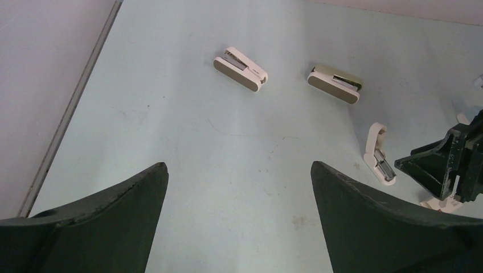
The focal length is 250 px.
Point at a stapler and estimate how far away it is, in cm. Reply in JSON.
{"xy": [233, 65], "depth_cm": 46.6}
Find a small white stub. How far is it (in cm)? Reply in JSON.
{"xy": [450, 206], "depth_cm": 39.6}
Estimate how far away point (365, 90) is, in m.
0.505
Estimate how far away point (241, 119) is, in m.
0.444
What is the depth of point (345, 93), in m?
0.468
